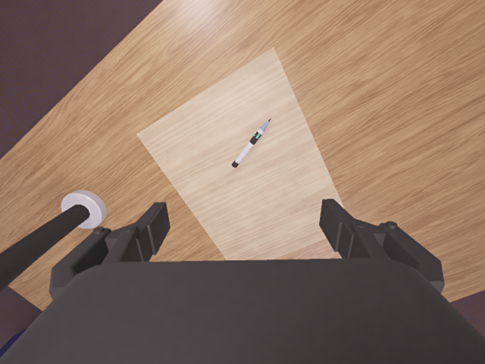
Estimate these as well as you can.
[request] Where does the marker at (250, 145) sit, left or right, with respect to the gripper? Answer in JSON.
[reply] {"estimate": "right"}
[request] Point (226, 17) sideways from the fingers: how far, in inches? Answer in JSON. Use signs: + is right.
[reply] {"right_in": -1.0}
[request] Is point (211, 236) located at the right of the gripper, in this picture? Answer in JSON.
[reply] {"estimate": false}
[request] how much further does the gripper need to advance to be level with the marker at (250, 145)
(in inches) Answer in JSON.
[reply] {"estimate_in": 11.2}
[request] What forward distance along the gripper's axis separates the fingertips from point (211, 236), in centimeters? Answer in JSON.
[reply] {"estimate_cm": 29.9}
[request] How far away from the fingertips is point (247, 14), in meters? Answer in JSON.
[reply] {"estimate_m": 0.356}
